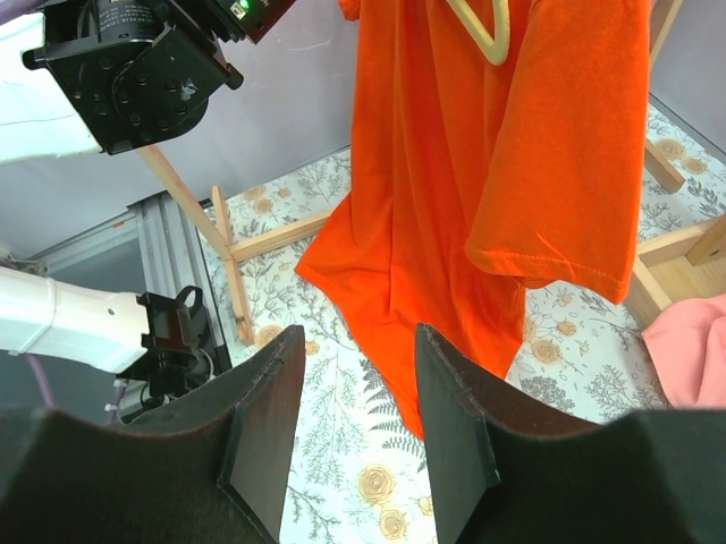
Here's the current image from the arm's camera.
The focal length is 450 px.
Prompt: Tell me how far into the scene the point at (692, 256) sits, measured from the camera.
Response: The depth is 20.5 inches.

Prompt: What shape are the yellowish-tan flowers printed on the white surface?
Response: They are roughly round.

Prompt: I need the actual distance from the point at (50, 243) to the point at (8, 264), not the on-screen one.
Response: It's about 2.5 inches.

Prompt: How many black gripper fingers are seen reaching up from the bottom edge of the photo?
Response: Two fingers

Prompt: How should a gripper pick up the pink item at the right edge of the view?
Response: It should pinch a fold of the soft fabric and lift it gently so it doesn't slip out.

